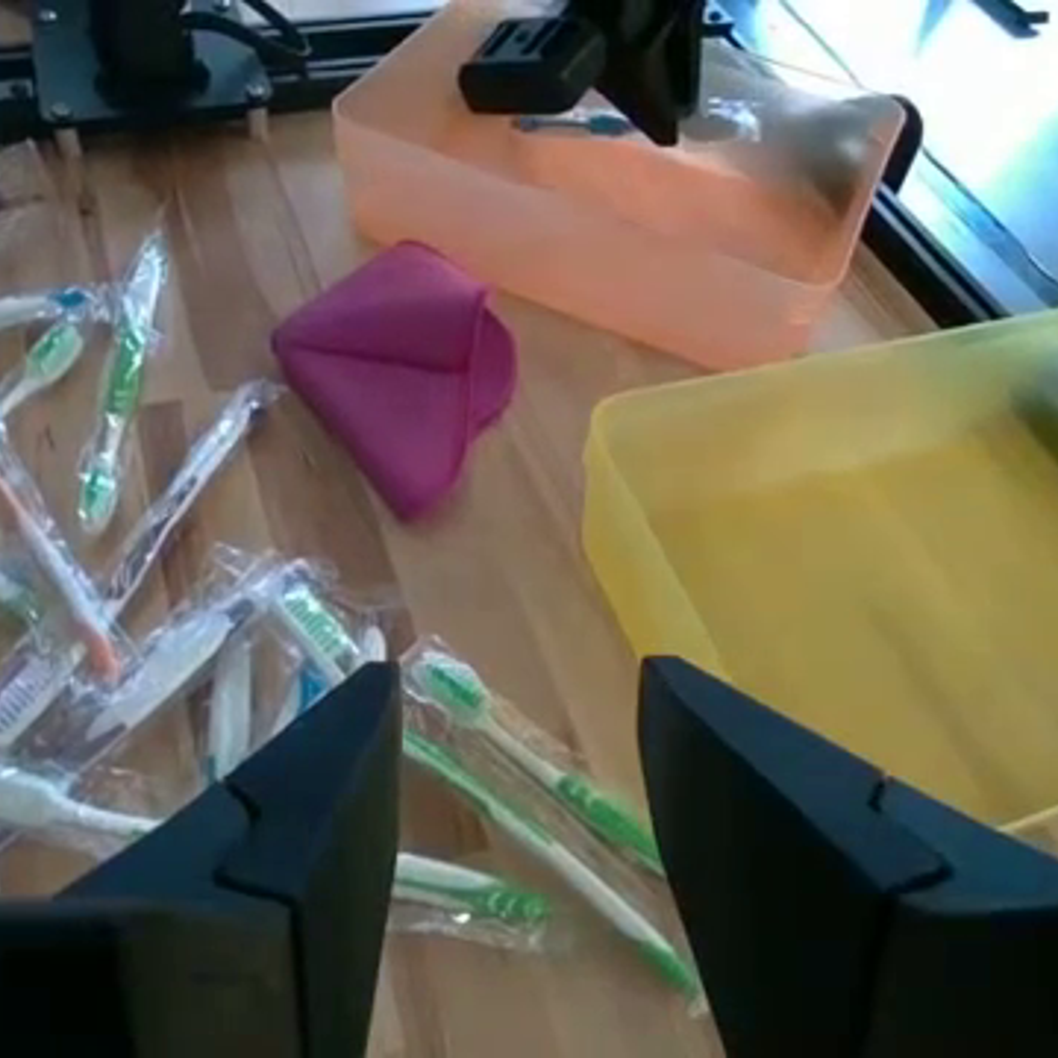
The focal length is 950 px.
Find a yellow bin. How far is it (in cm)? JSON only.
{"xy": [950, 530], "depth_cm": 40.6}
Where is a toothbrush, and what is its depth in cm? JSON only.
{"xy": [442, 677], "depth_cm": 33.1}
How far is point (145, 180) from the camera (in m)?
0.517
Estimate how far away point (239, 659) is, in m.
0.334
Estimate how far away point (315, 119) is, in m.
0.568
